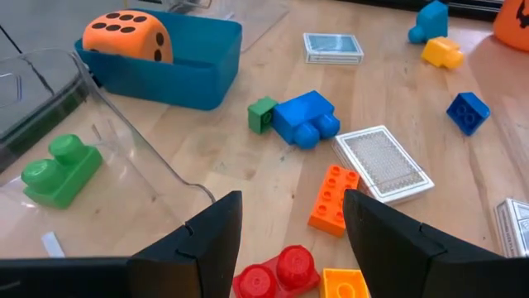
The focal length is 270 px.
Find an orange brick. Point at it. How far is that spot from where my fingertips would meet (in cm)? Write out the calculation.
Where the fingertips would meet: pixel (291, 198), depth ≈ 11.0 cm
Orange brick: pixel (332, 197), depth ≈ 24.8 cm
Ahead = object depth - fingertip depth = 24.8 - 11.0 = 13.8 cm
Right of the fingertips ≈ 5.1 cm
Down from the fingertips ≈ 2.3 cm
Straight-line distance = sqrt(ahead^2 + right^2 + down^2) = sqrt(13.8^2 + 5.1^2 + 2.3^2) = 14.9 cm
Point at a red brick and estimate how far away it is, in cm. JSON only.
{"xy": [277, 271], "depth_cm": 19.7}
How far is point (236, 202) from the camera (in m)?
0.093
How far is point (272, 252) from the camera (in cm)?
23.3
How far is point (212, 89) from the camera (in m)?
0.321
